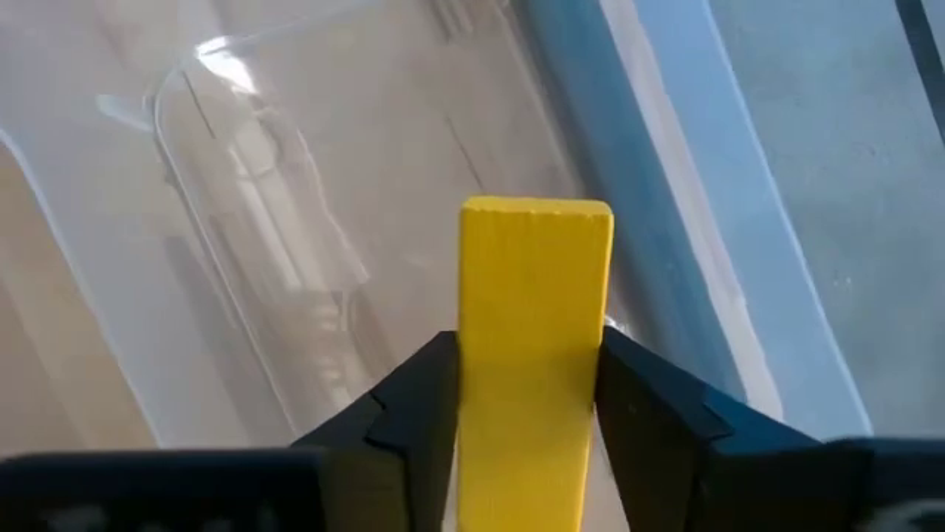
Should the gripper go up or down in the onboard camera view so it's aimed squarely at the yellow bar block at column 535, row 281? up
